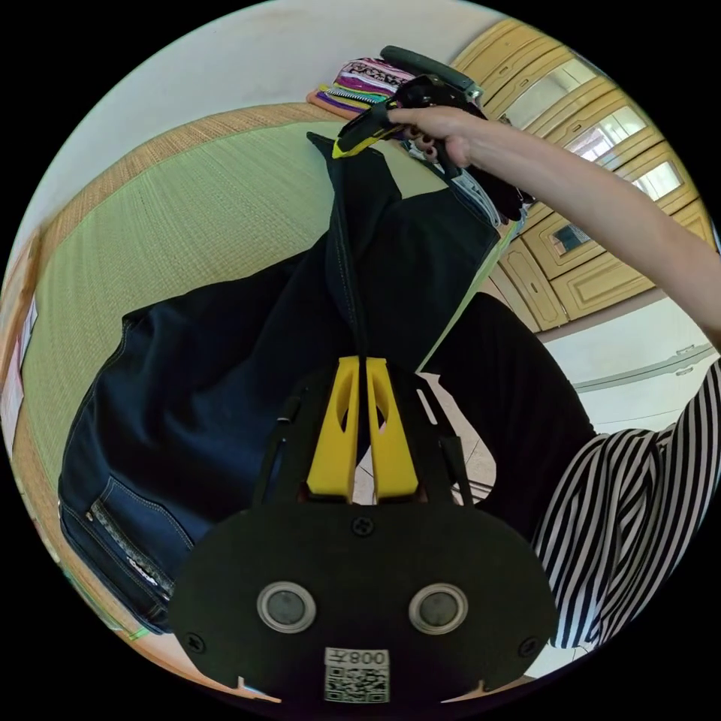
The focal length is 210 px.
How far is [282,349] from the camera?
0.776 ft

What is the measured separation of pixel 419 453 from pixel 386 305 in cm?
26.8

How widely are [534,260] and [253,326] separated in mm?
1803

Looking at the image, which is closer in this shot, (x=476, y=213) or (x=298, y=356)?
(x=298, y=356)

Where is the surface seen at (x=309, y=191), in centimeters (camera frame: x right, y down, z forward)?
(-11.0, -36.6, 33.9)

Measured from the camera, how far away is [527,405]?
1.042 ft

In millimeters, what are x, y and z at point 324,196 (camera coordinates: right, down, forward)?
(-81, -355, 347)

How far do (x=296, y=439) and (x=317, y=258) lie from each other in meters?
0.268

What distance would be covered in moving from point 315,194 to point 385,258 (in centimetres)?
22.0

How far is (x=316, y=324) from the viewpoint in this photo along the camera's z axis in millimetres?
258

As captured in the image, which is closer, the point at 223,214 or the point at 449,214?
the point at 223,214

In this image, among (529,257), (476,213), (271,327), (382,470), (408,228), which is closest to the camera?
(382,470)

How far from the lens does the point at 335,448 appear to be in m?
0.074

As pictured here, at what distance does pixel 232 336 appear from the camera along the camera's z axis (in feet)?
0.744

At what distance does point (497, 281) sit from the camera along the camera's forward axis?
1487 mm

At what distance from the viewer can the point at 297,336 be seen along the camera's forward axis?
0.247 m

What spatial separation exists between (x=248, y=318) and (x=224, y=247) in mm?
164

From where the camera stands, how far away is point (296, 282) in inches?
10.16

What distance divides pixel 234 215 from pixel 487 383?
1.928 ft

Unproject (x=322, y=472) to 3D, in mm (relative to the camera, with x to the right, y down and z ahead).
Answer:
(-14, 36, 66)

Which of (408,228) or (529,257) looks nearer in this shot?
(408,228)

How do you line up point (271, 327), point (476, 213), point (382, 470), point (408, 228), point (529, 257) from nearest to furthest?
point (382, 470), point (271, 327), point (408, 228), point (476, 213), point (529, 257)

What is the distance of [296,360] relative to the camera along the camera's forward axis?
237 millimetres
